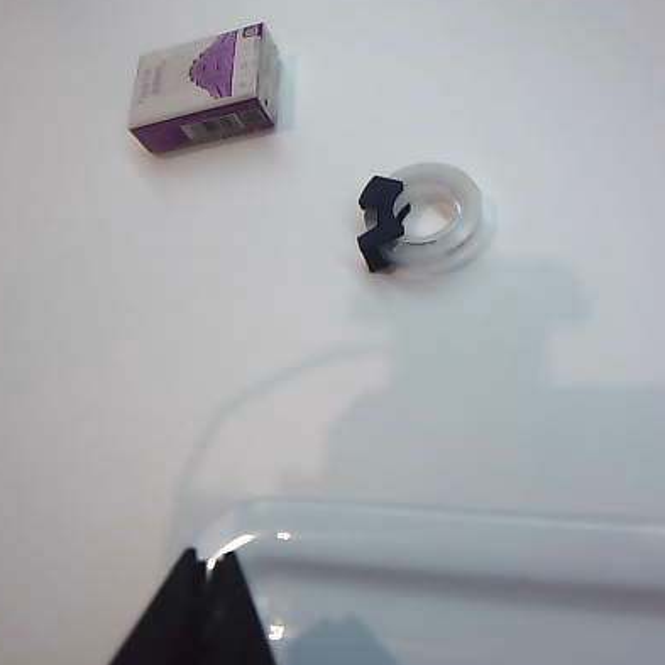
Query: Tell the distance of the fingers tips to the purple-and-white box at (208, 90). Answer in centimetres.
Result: 32.6 cm.
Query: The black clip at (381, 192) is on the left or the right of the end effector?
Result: Right.
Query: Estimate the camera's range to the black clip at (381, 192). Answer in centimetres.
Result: 33.0 cm.
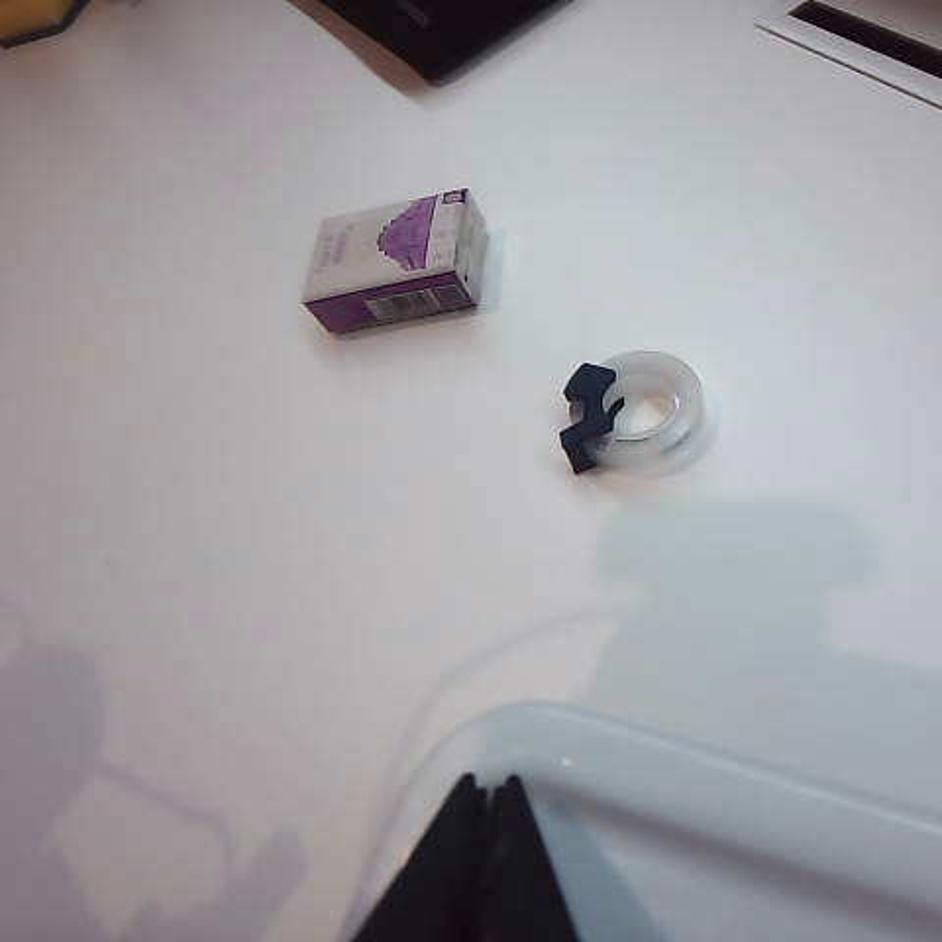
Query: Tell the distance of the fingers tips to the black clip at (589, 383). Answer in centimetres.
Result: 24.6 cm.
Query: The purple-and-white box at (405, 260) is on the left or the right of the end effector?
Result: Left.
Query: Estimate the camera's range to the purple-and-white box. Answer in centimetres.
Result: 39.0 cm.
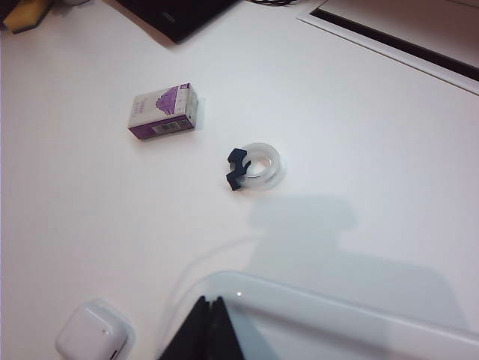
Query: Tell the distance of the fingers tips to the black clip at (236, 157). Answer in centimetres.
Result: 24.3 cm.
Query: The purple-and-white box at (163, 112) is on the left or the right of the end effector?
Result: Left.
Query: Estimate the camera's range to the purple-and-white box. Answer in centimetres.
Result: 39.1 cm.
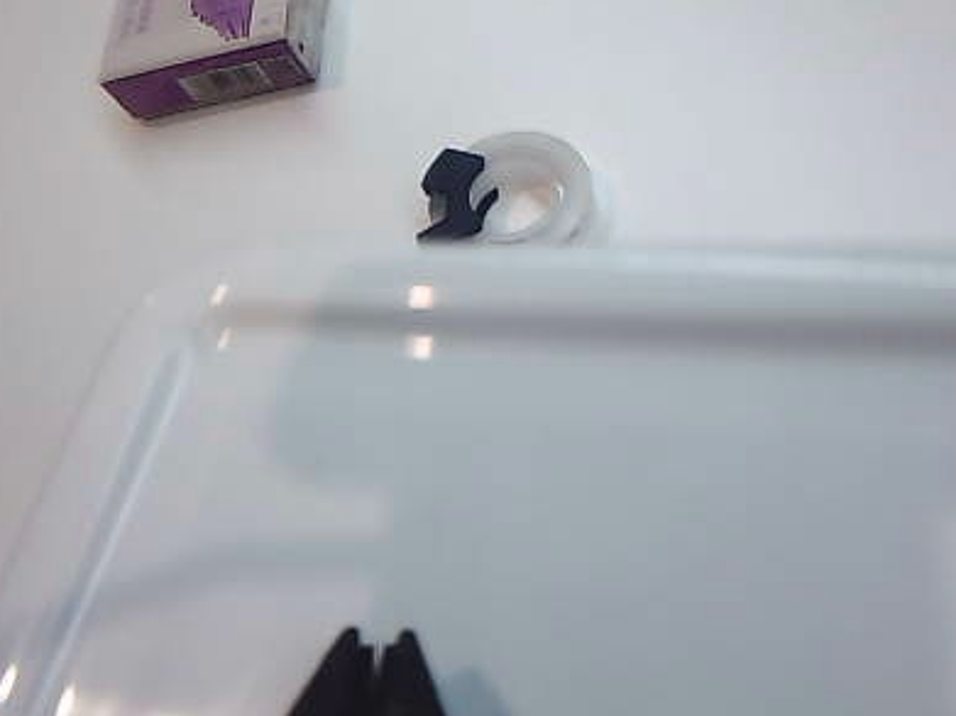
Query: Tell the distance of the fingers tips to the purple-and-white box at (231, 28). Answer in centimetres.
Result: 32.5 cm.
